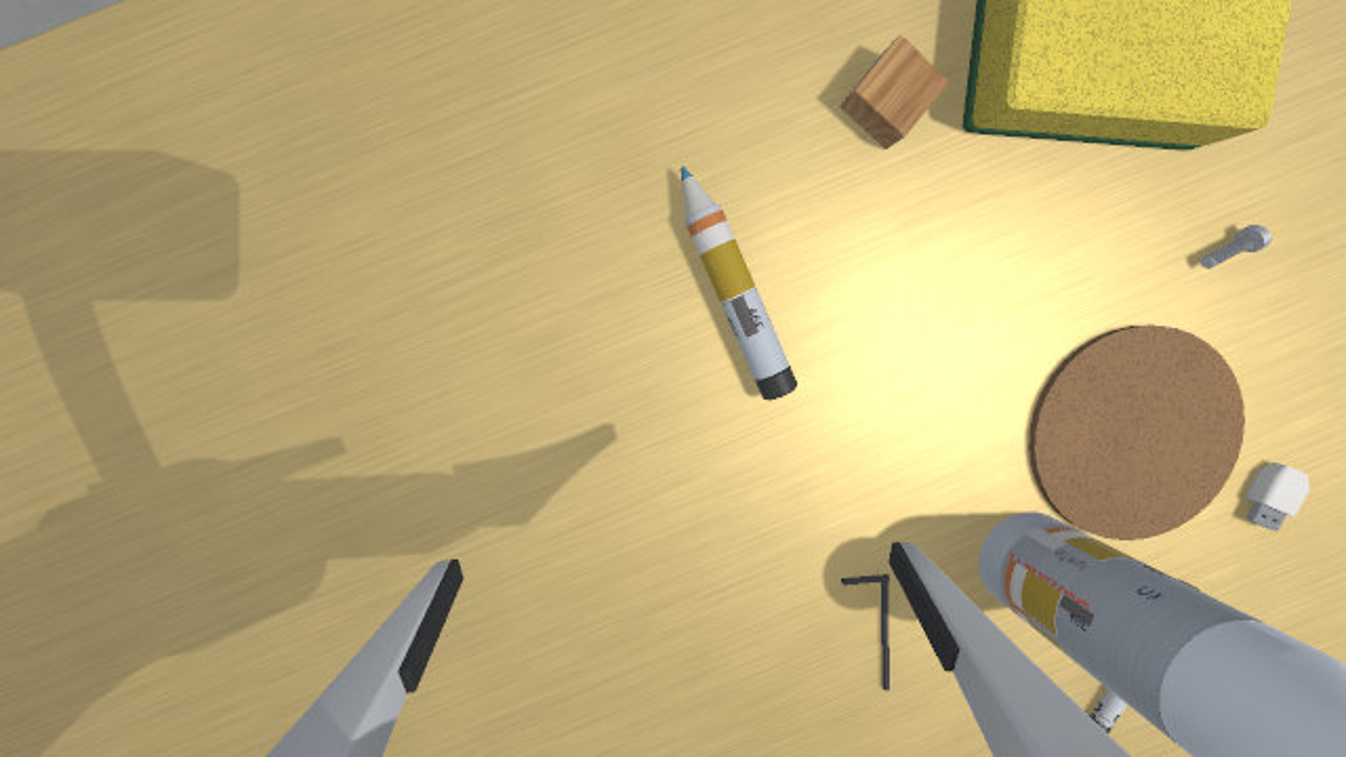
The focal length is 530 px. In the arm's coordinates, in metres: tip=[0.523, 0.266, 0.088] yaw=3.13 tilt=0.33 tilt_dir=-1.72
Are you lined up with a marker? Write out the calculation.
Marker: pixel (737, 291)
Going straight down, the gripper lands at: (660, 444)
Gap right in the picture ≈ 0.033 m
Gap up in the picture ≈ 0.065 m
Picture right, in the arm's axes = (cos(yaw), sin(yaw)) = (cos(3.13), sin(3.13)) = (-1.000, 0.012)
Picture up, in the arm's axes = (-sin(yaw), cos(yaw)) = (-0.012, -1.000)
Move = gap right × picture right + gap up × picture up = 0.033 × (-1.000, 0.012) + 0.065 × (-0.012, -1.000) = (-0.034, -0.065) m
Goal = tip + move = (0.523, 0.266) + (-0.034, -0.065) = (0.489, 0.201) m
Distance to move = √((-0.034)² + (-0.065)²) = 0.073 m
Lined up (within 0.02 m)? 0.073 ≥ 0.02, so no
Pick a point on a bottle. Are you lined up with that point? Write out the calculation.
Bottle: pixel (1168, 644)
Going straight down, the gripper lands at: (660, 444)
Gap right in the picture ≈ 0.153 m
Gap up in the picture ≈ -0.050 m
Picture right, in the arm's axes = (cos(yaw), sin(yaw)) = (cos(3.13), sin(3.13)) = (-1.000, 0.012)
Picture up, in the arm's axes = (-sin(yaw), cos(yaw)) = (-0.012, -1.000)
Move = gap right × picture right + gap up × picture up = 0.153 × (-1.000, 0.012) + (-0.050) × (-0.012, -1.000) = (-0.152, 0.052) m
Goal = tip + move = (0.523, 0.266) + (-0.152, 0.052) = (0.371, 0.318) m
Distance to move = √((-0.152)² + 0.052²) = 0.161 m
Lined up (within 0.02 m)? 0.161 ≥ 0.02, so no
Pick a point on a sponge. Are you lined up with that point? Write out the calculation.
Sponge: pixel (1124, 70)
Going straight down, the gripper lands at: (660, 444)
Gap right in the picture ≈ 0.177 m
Gap up in the picture ≈ 0.140 m
Picture right, in the arm's axes = (cos(yaw), sin(yaw)) = (cos(3.13), sin(3.13)) = (-1.000, 0.012)
Picture up, in the arm's axes = (-sin(yaw), cos(yaw)) = (-0.012, -1.000)
Move = gap right × picture right + gap up × picture up = 0.177 × (-1.000, 0.012) + 0.140 × (-0.012, -1.000) = (-0.179, -0.138) m
Goal = tip + move = (0.523, 0.266) + (-0.179, -0.138) = (0.344, 0.128) m
Distance to move = √((-0.179)² + (-0.138)²) = 0.226 m
Lined up (within 0.02 m)? 0.226 ≥ 0.02, so no
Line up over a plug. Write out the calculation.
Plug: pixel (1277, 495)
Going straight down, the gripper lands at: (660, 444)
Gap right in the picture ≈ 0.282 m
Gap up in the picture ≈ -0.037 m
Picture right, in the arm's axes = (cos(yaw), sin(yaw)) = (cos(3.13), sin(3.13)) = (-1.000, 0.012)
Picture up, in the arm's axes = (-sin(yaw), cos(yaw)) = (-0.012, -1.000)
Move = gap right × picture right + gap up × picture up = 0.282 × (-1.000, 0.012) + (-0.037) × (-0.012, -1.000) = (-0.282, 0.040) m
Goal = tip + move = (0.523, 0.266) + (-0.282, 0.040) = (0.241, 0.306) m
Distance to move = √((-0.282)² + 0.040²) = 0.285 m
Lined up to begin with (within 0.02 m)? 0.285 ≥ 0.02, so no
